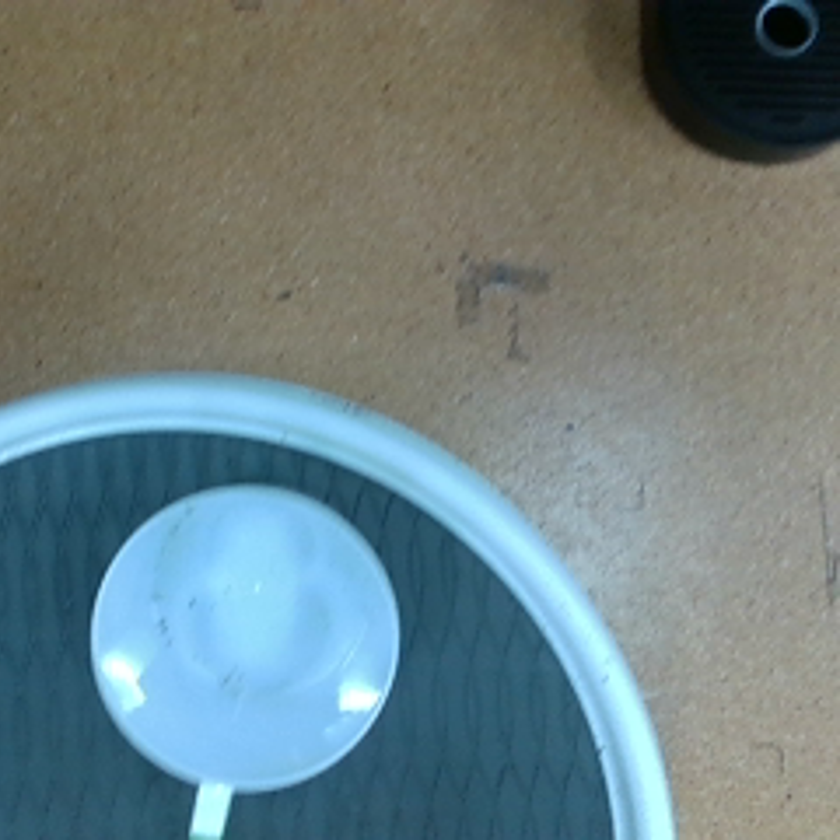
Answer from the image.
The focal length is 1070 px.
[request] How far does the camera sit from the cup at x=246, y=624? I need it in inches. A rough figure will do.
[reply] 13 in
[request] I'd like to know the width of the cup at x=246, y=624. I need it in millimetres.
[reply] 72 mm
